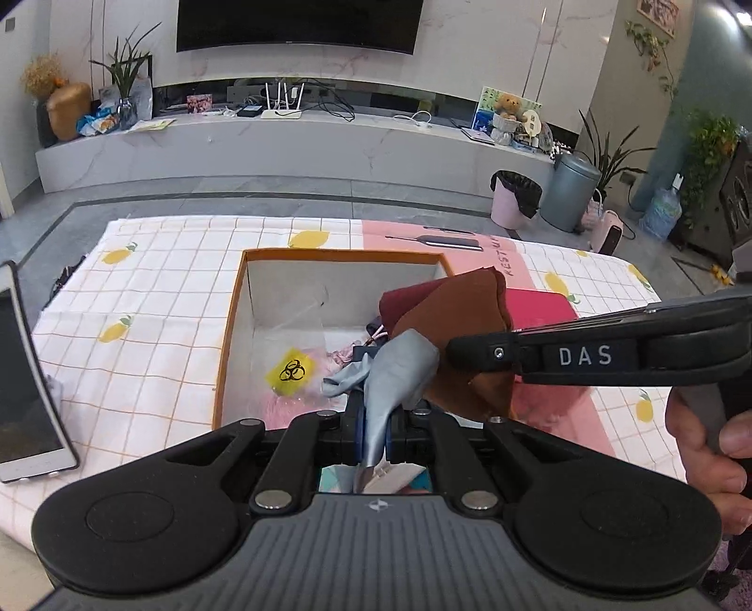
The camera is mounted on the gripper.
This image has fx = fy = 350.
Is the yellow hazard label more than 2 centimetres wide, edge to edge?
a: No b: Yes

b: Yes

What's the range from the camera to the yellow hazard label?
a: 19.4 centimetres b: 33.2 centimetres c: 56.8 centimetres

b: 33.2 centimetres

